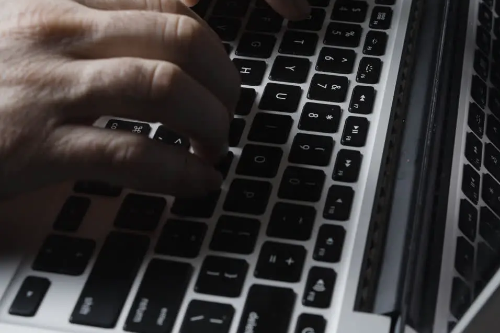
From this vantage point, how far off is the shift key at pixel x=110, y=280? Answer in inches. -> 12.4 inches
